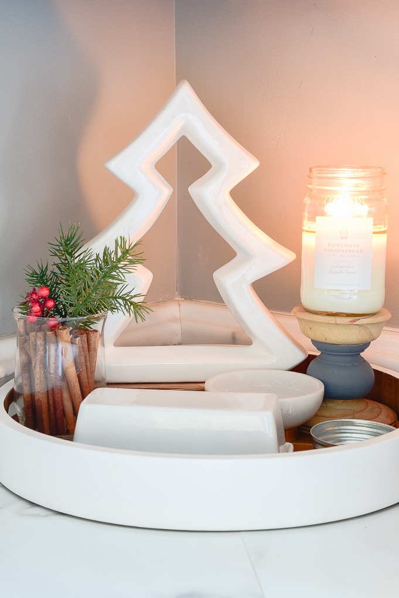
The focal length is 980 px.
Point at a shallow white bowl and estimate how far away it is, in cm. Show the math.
Position in the image: (278, 384)
Endpoints: (208, 378), (320, 401)
Span in pixels = √((320 − 208)² + (401 − 378)²) = 114 px
Real span ≈ 9.7 cm
Distance = focal length × real span ÷ span in pixels = 980 × 9.7 ÷ 114 = 83.4 cm
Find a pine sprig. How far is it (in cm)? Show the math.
Position in the image: (89, 277)
Endpoints: (29, 266), (149, 308)
Span in pixels = √((149 − 29)² + (308 − 266)²) = 127 px
Real span ≈ 10.5 cm
Distance = focal length × real span ÷ span in pixels = 980 × 10.5 ÷ 127 = 81.0 cm
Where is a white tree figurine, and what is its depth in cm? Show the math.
Position in the image: (227, 227)
Endpoints: (177, 88), (215, 372)
Span in pixels = √((215 − 177)² + (372 − 88)²) = 287 px
Real span ≈ 25.5 cm
Distance = focal length × real span ÷ span in pixels = 980 × 25.5 ÷ 287 = 87.1 cm
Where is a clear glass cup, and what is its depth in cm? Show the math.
Position in the image: (57, 369)
Endpoints: (41, 431), (68, 319)
Span in pixels = √((68 − 41)² + (431 − 319)²) = 115 px
Real span ≈ 9.0 cm
Distance = focal length × real span ÷ span in pixels = 980 × 9.0 ÷ 115 = 76.7 cm
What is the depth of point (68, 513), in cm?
70.6
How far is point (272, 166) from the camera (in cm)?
99.3
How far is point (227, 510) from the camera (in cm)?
68.1
